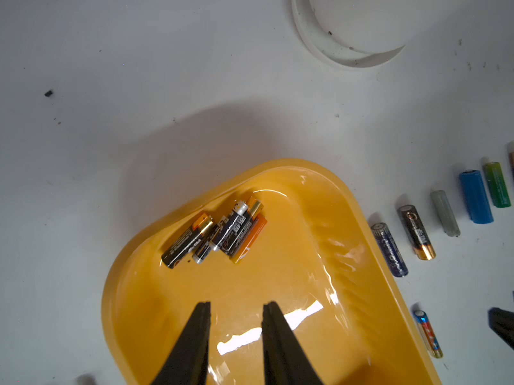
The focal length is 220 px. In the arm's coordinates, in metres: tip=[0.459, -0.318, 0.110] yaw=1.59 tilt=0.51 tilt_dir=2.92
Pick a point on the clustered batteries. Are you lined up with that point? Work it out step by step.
Clustered batteries: at (227, 233)
Going straight down, the gripper lands at: (225, 257)
Offset right in the picture: about 0.000 m
Offset up in the picture: about 0.019 m
Picture right, in the arm's axes = (cos(yaw), sin(yaw)) = (cos(1.59), sin(1.59)) = (-0.019, 1.000)
Picture up, in the arm's axes = (-sin(yaw), cos(yaw)) = (-1.000, -0.019)
Move = offset right * picture right + offset up * picture up = 0.000 * (-0.019, 1.000) + 0.019 * (-1.000, -0.019) = (-0.019, 0.000) m
New position = tip + move = (0.459, -0.318) + (-0.019, 0.000) = (0.440, -0.318) m
Length of the move = sqrt((-0.019)^2 + 0.000^2) = 0.019 m
Lined up (within 0.02 m)? 0.019 < 0.02, so yes
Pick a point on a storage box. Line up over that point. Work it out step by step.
Storage box: at (267, 276)
Going straight down, the gripper lands at: (225, 257)
Offset right in the picture: about 0.038 m
Offset up in the picture: about -0.021 m
Picture right, in the arm's axes = (cos(yaw), sin(yaw)) = (cos(1.59), sin(1.59)) = (-0.019, 1.000)
Picture up, in the arm's axes = (-sin(yaw), cos(yaw)) = (-1.000, -0.019)
Move = offset right * picture right + offset up * picture up = 0.038 * (-0.019, 1.000) + (-0.021) * (-1.000, -0.019) = (0.020, 0.038) m
New position = tip + move = (0.459, -0.318) + (0.020, 0.038) = (0.479, -0.280) m
Length of the move = sqrt(0.020^2 + 0.038^2) = 0.043 m
Lined up to begin with (within 0.02 m)? 0.043 >= 0.02, so no
